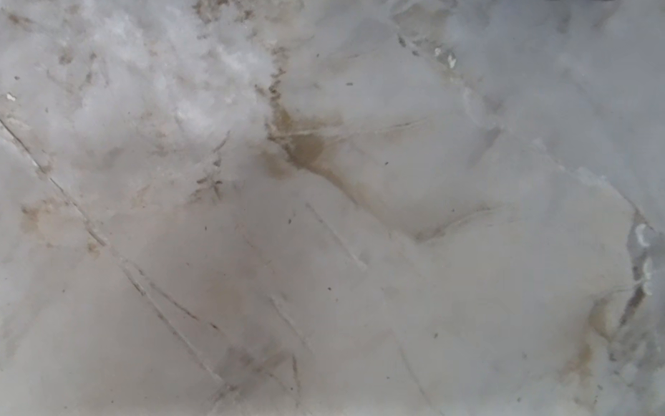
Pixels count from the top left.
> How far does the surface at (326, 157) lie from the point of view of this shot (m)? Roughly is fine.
~0.18 m
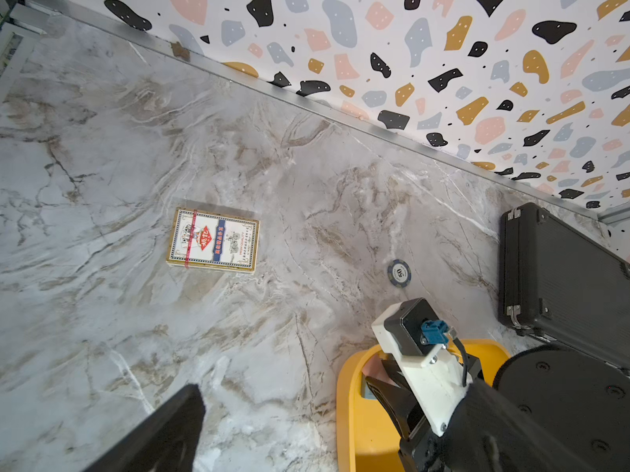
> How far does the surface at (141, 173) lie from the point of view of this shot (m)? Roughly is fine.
~0.32 m
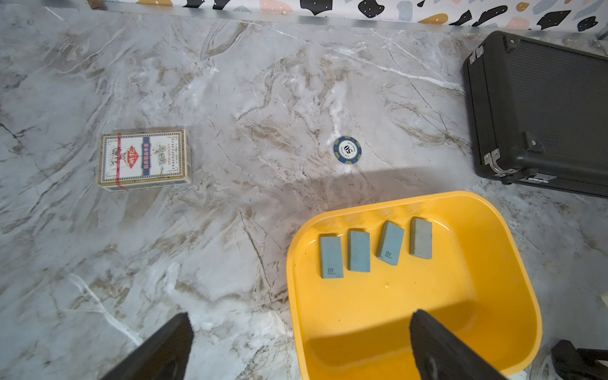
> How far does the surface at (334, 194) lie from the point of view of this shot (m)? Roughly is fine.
~0.29 m
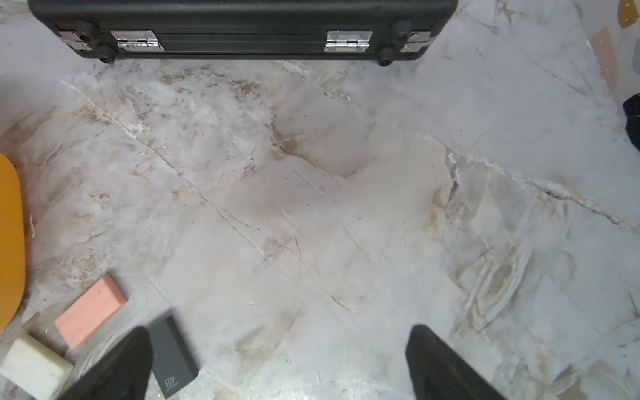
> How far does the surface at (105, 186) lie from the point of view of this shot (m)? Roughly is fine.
~0.21 m
